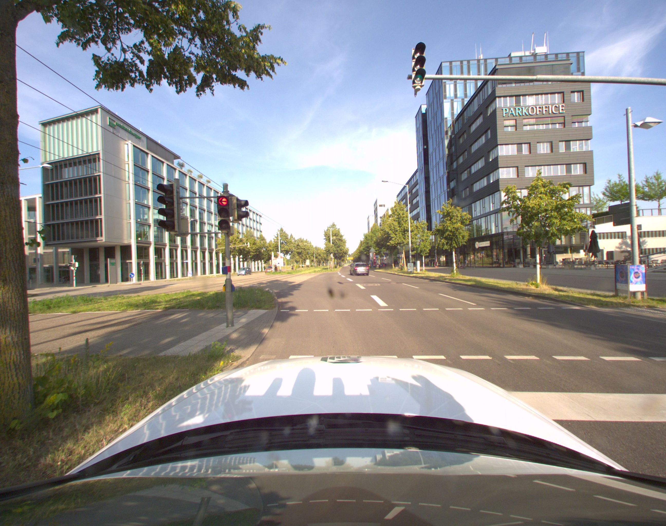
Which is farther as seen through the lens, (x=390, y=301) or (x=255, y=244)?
(x=255, y=244)

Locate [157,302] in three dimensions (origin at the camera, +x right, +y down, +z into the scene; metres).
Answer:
(-7.44, 1.68, 10.32)

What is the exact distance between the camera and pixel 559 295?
9.54 meters

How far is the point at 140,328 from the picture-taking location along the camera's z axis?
595 cm

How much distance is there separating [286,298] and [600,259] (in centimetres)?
3985

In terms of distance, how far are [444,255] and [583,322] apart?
5372 centimetres

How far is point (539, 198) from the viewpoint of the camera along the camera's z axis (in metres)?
11.0

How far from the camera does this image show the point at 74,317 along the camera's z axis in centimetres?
773

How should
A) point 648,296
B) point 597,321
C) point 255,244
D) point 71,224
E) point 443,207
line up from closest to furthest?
1. point 597,321
2. point 648,296
3. point 443,207
4. point 71,224
5. point 255,244

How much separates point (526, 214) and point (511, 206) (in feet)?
2.39

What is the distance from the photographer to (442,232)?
2036 centimetres

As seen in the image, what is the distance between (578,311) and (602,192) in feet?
174

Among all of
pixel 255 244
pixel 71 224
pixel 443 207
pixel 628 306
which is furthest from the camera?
pixel 255 244

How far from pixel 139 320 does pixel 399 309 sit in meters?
7.59

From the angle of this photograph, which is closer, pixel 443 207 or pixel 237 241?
pixel 443 207

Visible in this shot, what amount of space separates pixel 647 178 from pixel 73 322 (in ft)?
229

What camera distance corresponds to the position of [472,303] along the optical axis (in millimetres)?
8667

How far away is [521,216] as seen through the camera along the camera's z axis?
12042 millimetres

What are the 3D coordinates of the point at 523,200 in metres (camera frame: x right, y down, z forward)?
(8.84, -2.87, 11.84)

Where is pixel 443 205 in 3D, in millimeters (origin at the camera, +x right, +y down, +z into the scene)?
(8694, -4586, 20528)

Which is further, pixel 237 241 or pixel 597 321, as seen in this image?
pixel 237 241

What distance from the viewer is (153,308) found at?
866 centimetres

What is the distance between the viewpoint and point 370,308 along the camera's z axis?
8344 mm
